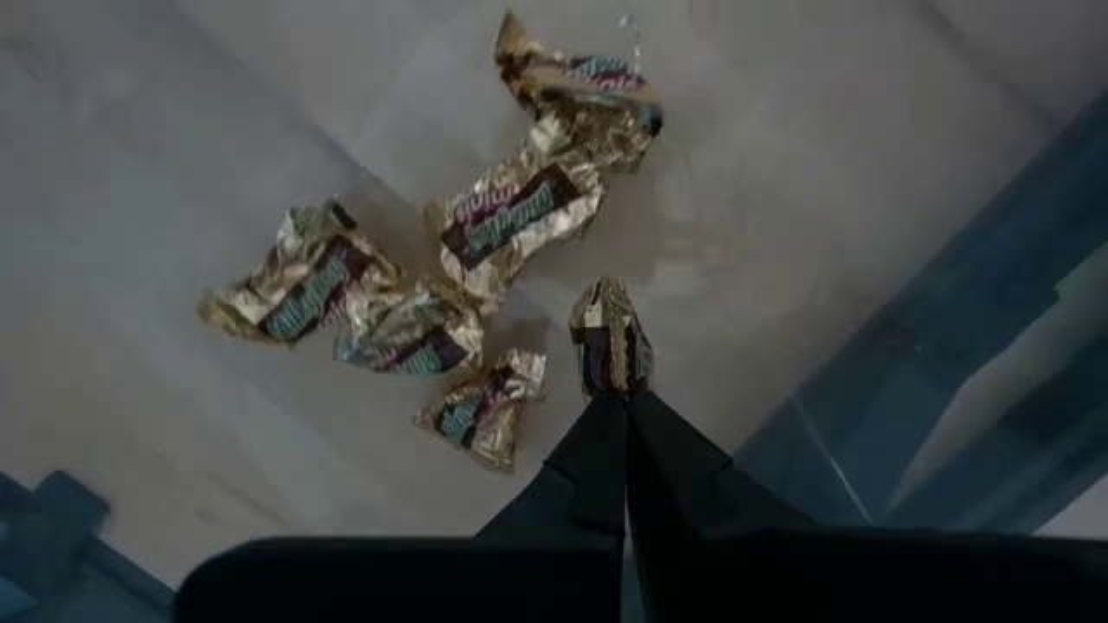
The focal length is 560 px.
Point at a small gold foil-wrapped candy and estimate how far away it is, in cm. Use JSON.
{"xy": [412, 331], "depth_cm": 16.4}
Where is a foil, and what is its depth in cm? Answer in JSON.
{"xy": [525, 208], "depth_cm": 15.3}
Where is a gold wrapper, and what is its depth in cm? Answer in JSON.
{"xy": [324, 262], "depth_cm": 16.0}
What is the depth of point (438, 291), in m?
0.163
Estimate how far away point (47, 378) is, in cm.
21.2
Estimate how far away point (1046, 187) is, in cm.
15.9
